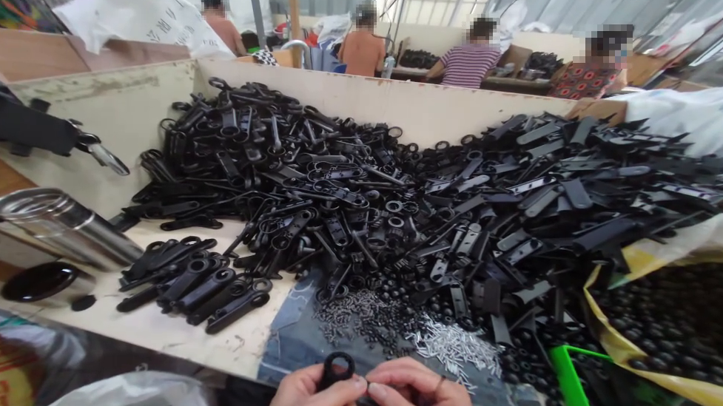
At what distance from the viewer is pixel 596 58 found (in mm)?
1737

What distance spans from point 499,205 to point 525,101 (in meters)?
0.256

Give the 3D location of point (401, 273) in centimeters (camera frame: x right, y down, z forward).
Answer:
(6.6, 15.8, 39.2)

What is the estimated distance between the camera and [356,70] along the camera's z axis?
6.534ft

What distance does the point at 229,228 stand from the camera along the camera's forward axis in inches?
17.63

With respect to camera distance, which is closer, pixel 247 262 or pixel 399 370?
pixel 399 370

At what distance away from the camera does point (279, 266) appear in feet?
1.204

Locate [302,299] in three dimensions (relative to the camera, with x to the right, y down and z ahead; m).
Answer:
(-0.093, 0.202, 0.344)

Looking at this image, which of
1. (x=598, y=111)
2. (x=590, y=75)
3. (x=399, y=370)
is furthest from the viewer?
(x=590, y=75)

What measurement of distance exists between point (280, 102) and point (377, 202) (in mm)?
342

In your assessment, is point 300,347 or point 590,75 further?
point 590,75

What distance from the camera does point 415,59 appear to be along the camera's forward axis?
7.692ft

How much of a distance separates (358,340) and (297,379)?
0.112m

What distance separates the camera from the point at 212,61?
485 millimetres

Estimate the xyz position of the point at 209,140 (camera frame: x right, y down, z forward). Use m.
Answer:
(-0.297, -0.160, 0.436)

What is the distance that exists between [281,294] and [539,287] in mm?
398

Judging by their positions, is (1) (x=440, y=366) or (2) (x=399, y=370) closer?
(2) (x=399, y=370)

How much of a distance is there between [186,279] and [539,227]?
55.5 centimetres

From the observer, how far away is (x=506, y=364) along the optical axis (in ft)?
1.015

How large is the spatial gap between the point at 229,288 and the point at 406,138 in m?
0.532

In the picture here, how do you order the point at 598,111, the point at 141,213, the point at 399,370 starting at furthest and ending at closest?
the point at 598,111 > the point at 141,213 > the point at 399,370

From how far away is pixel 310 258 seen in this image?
1.301ft

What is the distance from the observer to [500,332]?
1.076ft
